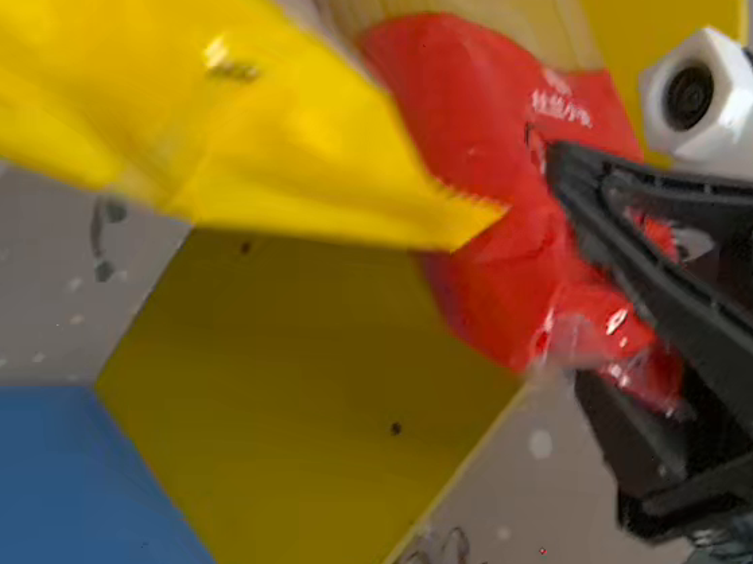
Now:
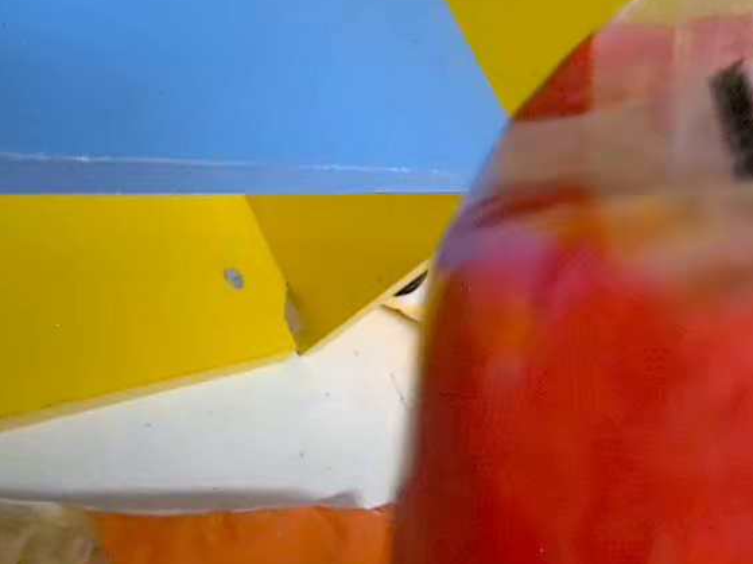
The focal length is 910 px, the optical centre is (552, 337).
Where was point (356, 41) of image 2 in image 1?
out of view
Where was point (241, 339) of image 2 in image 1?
out of view
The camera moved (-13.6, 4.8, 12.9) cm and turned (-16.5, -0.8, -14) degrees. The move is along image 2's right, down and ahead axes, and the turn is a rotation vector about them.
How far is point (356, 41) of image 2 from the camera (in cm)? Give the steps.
Match in image 1: out of view, so can't triangulate
Estimated depth ~ 28.9 cm
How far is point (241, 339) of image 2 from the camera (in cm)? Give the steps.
Match in image 1: out of view, so can't triangulate
Estimated depth ~ 37.8 cm
